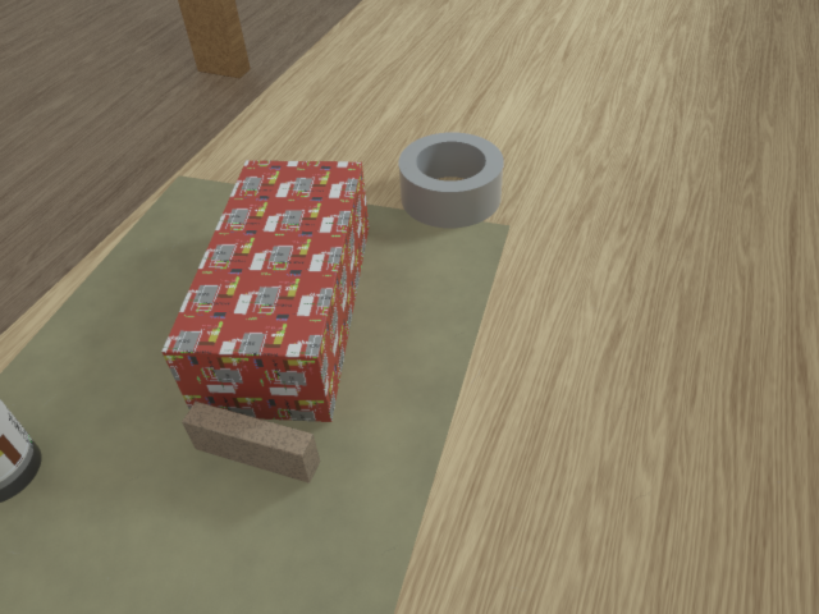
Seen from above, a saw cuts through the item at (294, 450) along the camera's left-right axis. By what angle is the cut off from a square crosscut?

approx. 69°

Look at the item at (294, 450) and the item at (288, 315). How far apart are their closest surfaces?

approx. 12 mm

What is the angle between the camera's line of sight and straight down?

approx. 44°

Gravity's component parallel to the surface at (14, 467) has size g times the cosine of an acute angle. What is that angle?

approx. 0°

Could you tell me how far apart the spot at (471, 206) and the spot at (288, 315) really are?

approx. 267 mm

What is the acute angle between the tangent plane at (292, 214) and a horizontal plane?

approx. 0°

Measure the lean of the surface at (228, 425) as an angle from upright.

approx. 90°

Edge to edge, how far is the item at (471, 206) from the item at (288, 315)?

approx. 48 mm

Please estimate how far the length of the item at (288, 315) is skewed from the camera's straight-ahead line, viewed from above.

approx. 7°

